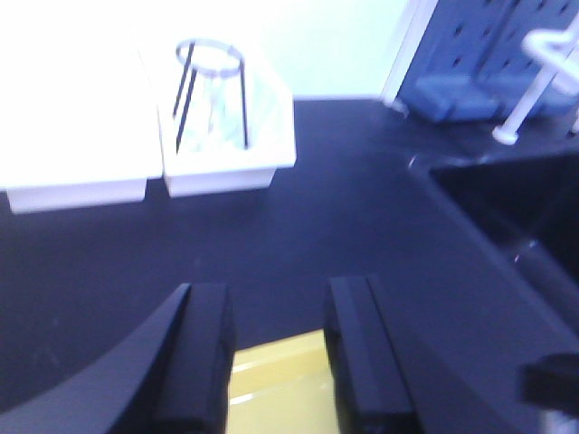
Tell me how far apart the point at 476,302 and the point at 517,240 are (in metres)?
0.579

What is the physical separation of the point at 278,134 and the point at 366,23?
0.316 m

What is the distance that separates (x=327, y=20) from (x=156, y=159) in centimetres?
38.7

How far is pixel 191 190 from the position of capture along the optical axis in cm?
53.3

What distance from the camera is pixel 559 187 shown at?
3.054 feet

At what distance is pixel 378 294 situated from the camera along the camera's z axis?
10.9 centimetres

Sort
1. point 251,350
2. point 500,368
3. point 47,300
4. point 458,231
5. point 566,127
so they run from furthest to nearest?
point 566,127
point 458,231
point 500,368
point 47,300
point 251,350

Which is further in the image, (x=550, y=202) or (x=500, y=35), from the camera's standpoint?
(x=550, y=202)

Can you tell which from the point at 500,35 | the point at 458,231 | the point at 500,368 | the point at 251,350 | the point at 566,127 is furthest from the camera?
the point at 566,127

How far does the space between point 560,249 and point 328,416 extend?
2.688 feet

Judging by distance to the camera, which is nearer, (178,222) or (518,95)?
(178,222)

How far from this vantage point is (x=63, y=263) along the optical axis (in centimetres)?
43.0

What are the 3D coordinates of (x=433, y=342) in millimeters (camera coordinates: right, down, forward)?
(157, 146, 457)

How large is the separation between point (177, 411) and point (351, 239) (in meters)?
0.479

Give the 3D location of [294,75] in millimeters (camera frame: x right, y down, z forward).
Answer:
(25, -206, 745)

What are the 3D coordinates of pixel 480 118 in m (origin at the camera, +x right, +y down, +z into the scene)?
(0.382, -0.152, 0.852)

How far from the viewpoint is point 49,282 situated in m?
0.411

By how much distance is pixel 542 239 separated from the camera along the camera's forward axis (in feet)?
3.278

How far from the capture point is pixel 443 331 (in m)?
0.470

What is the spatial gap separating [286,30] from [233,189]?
0.921ft

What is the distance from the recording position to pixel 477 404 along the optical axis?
0.241 feet

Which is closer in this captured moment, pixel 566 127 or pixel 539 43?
pixel 539 43

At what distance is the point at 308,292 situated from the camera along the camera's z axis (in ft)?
1.532
